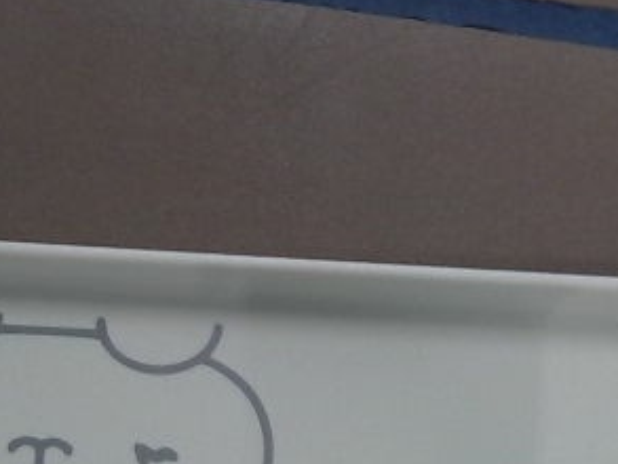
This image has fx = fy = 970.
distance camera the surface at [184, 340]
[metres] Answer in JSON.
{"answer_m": 0.218}
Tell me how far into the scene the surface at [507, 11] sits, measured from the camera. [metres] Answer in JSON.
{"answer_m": 0.247}
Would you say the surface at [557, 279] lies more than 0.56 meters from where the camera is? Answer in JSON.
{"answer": false}
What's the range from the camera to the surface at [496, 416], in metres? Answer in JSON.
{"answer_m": 0.224}
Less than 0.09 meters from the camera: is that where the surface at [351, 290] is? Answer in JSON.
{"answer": false}
